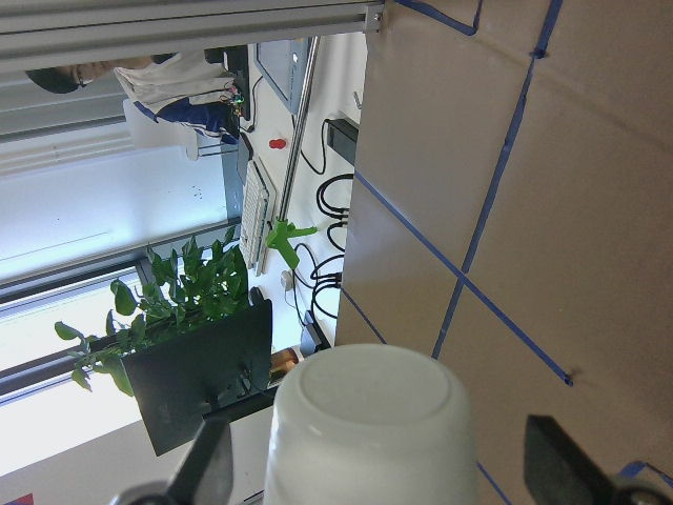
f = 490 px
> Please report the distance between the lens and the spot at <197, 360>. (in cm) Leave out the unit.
104.5
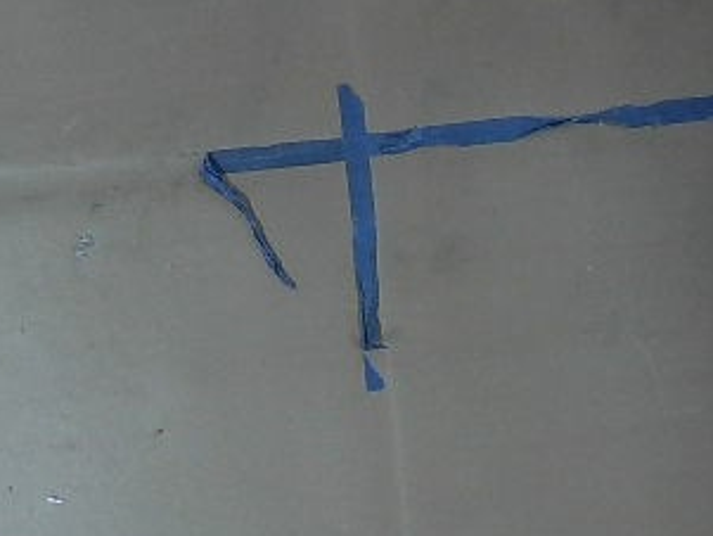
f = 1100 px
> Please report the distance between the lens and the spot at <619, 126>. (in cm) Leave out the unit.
46.7
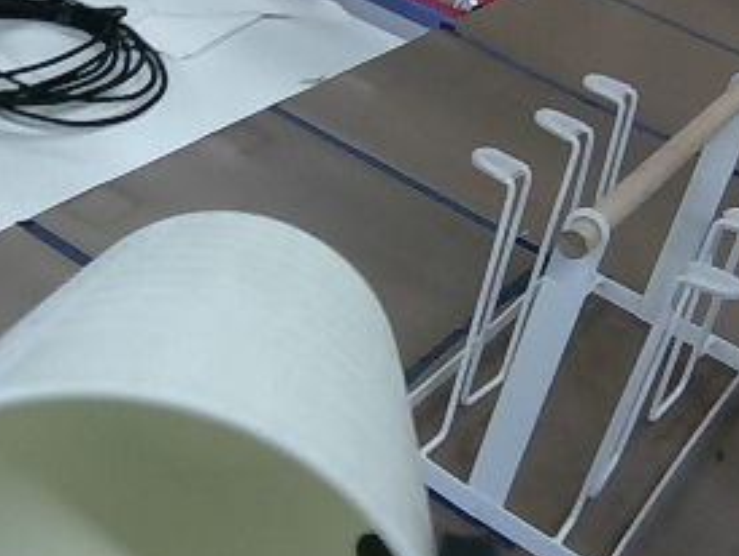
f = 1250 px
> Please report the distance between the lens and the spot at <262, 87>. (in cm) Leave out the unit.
108.8
